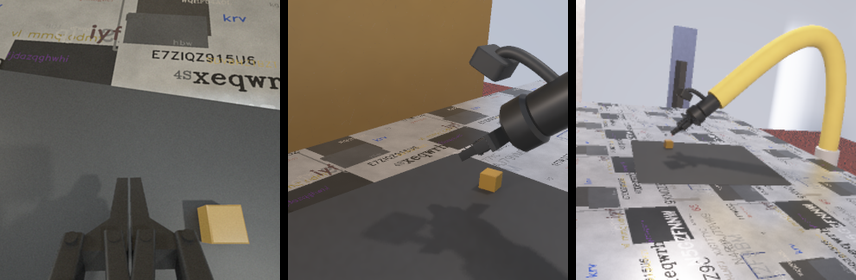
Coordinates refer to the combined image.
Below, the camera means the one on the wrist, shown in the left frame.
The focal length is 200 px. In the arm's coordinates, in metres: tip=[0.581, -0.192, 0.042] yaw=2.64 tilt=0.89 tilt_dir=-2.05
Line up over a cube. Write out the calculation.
Cube: at (222, 224)
Spot straight below the gripper: (131, 201)
Offset right in the image ≈ 0.059 m
Offset up in the image ≈ -0.019 m
Image right, in the arm's axes = (cos(yaw), sin(yaw)) = (cos(2.64), sin(2.64)) = (-0.877, 0.481)
Image up, in the arm's axes = (-sin(yaw), cos(yaw)) = (-0.481, -0.877)
Move = offset right · image right + offset up · image up = 0.059 · (-0.877, 0.481) + (-0.019) · (-0.481, -0.877) = (-0.043, 0.045) m
Target = tip + move = (0.581, -0.192) + (-0.043, 0.045) = (0.538, -0.147) m
Distance to move = √((-0.043)² + 0.045²) = 0.062 m
Lined up already (within 0.02 m)? 0.062 ≥ 0.02, so no
